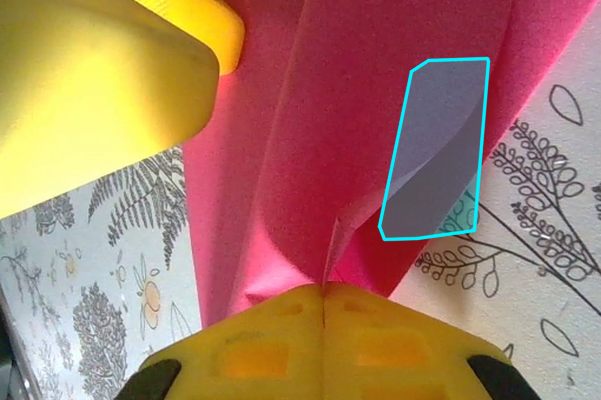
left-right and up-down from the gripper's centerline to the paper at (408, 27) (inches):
0.6 right, 2.1 up
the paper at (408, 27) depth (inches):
3.3
